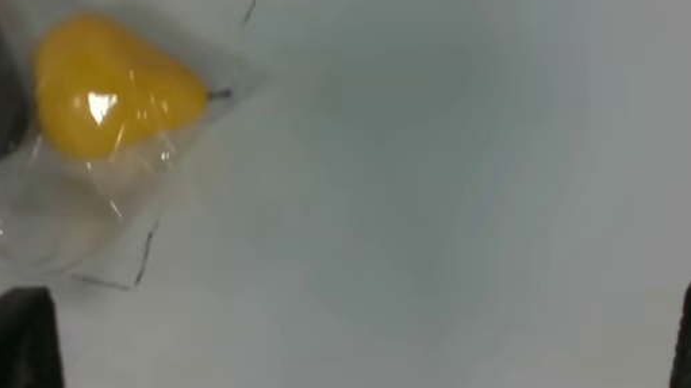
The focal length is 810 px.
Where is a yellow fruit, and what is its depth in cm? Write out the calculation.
Location: (108, 89)
Endpoints: (85, 13), (137, 141)
Apparent size = sqrt((137 - 85)**2 + (141 - 13)**2) = 138 px
Actual size ~ 7.7 cm
Depth = focal length * actual size / apparent size = 810 * 7.7 / 138 = 45.2 cm
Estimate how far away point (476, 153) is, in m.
0.490
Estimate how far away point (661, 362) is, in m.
0.432
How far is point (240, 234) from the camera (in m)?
0.453
